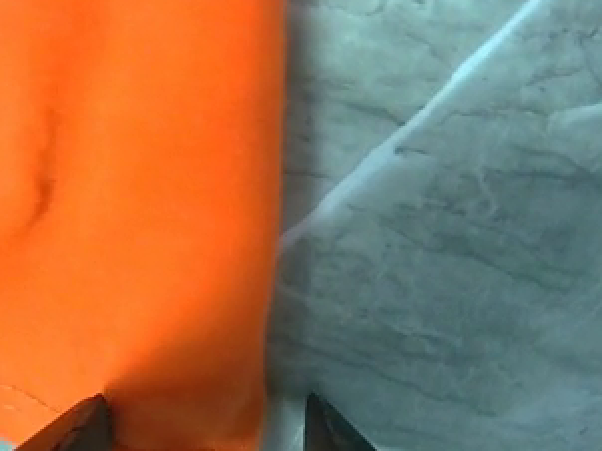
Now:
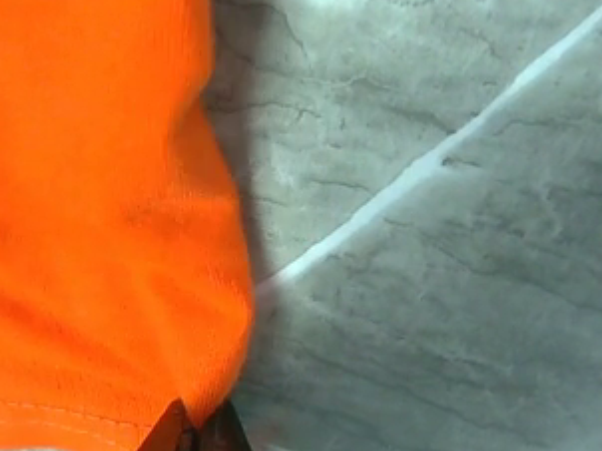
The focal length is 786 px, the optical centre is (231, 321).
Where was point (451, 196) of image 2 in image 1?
[403, 181]
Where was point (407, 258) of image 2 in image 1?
[367, 240]
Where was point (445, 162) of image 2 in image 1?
[397, 151]
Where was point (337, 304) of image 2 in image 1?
[307, 287]
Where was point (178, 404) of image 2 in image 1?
moved
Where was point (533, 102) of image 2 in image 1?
[467, 95]
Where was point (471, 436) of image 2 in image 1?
[429, 409]
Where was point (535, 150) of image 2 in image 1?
[471, 137]
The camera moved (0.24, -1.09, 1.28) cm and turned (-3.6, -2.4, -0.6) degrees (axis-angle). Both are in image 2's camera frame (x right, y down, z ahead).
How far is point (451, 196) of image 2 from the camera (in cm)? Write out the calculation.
In image 1: (403, 181)
Lens distortion: small
With the camera's turn undone = (403, 181) rotated by (3.6, 2.4, 0.6) degrees = (442, 130)
Parallax in y = 130 - 196 = -66 px
Pixels from centre = 130 - 321 = -191 px
Depth = (focal length × move down - pixels from centre × move ahead) / parallax = (786 × (-1.09) - (-191) × 1.28) / (-66) = (-856.74 - (-244.48)) / (-66) = -612.26 / (-66) = 9.3 cm
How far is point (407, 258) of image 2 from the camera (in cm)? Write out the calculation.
In image 1: (367, 240)
Lens distortion: small
With the camera's turn undone = (367, 240) rotated by (3.6, 2.4, 0.6) degrees = (404, 190)
Parallax in y = 190 - 258 = -68 px
Pixels from centre = 190 - 321 = -131 px
Depth = (focal length × move down - pixels from centre × move ahead) / parallax = (786 × (-1.09) - (-131) × 1.28) / (-68) = (-856.74 - (-167.68)) / (-68) = -689.06 / (-68) = 10.1 cm
